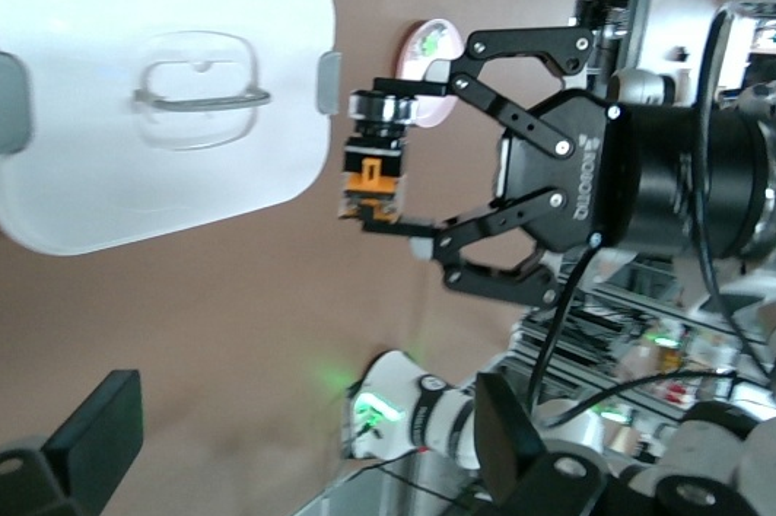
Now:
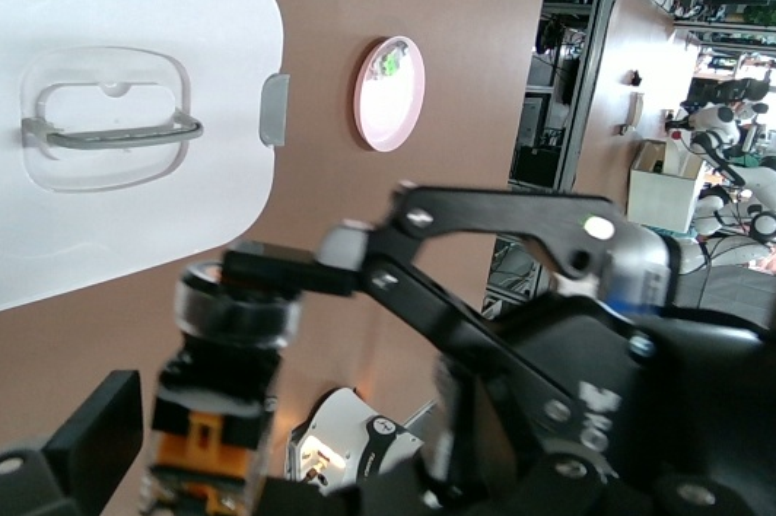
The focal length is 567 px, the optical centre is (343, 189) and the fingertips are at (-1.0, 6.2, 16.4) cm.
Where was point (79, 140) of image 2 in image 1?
[177, 104]
